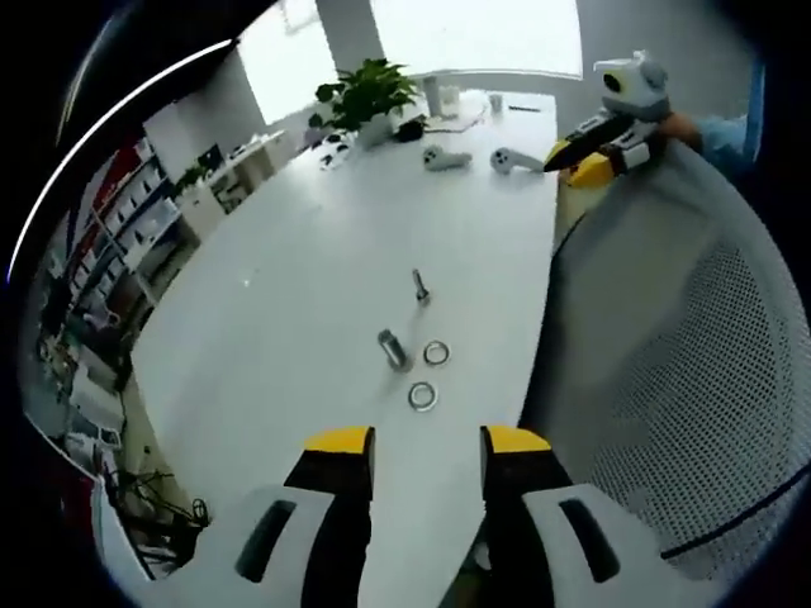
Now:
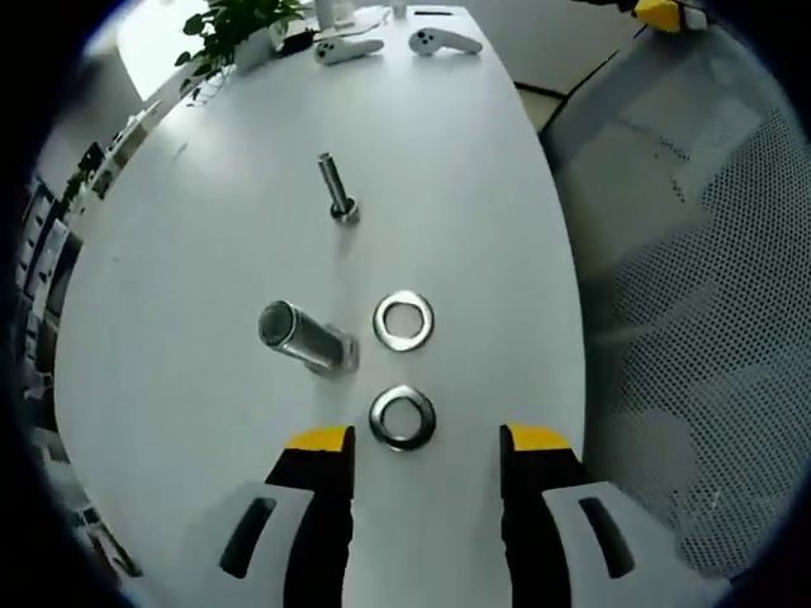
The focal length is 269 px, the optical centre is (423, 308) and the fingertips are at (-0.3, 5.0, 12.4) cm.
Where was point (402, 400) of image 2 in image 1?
[426, 388]
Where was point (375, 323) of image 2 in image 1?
[425, 351]
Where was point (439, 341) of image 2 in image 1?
[453, 365]
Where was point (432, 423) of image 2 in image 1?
[436, 400]
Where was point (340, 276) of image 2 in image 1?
[412, 327]
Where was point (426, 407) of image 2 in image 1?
[437, 393]
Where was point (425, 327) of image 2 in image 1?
[448, 357]
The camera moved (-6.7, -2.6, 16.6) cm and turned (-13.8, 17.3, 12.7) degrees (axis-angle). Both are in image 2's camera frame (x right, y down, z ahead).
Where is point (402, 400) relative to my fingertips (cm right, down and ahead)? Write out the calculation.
In image 1: (426, 388)
Lens distortion: small
Corrected for the turn = (426, 388) rotated by (13.8, -17.3, -12.7) degrees = (355, 329)
Disparity in y = 329 - 400 = -71 px
Pixels from centre = 329 - 308 = 21 px
Depth = (focal length * move down - pixels from centre * move ahead) / disparity = (269 * (-2.6) - 21 * 16.6) / (-71) = (-699.4 - 348.6) / (-71) = -1048 / (-71) = 14.8 cm
Right of the camera ~ -1.2 cm
Down from the camera ~ 5.3 cm
From the fingertips = (right, down, depth) - fingertips = (-1.2, 5.3, 14.8) - (-0.3, 5.0, 12.4) = (-0.9, 0.3, 2.4) cm
Would the fingertips close on that exact spot? no
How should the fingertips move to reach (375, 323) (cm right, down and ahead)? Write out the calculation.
In image 1: (425, 351)
Lens distortion: small
Corrected for the turn = (425, 351) rotated by (13.8, -17.3, -12.7) degrees = (345, 294)
Disparity in x = 345 - 375 = -30 px
Pixels from centre = 345 - 423 = -78 px
Depth = (focal length * move right - pixels from centre * move ahead) / disparity = (269 * (-6.7) - (-78) * 16.6) / (-30) = (-1802.3 - (-1294.8)) / (-30) = -507.5 / (-30) = 16.9 cm
Right of the camera = (x - centre x) * depth / focal length = (375 - 423) * 16.9 / 269 = -3.0 cm
Down from the camera = (y - centre y) * depth / focal length = (323 - 308) * 16.9 / 269 = 0.9 cm
From the fingertips = (right, down, depth) - fingertips = (-3.0, 0.9, 16.9) - (-0.3, 5.0, 12.4) = (-2.7, -4.1, 4.5) cm
Would the fingertips close on that exact spot? no
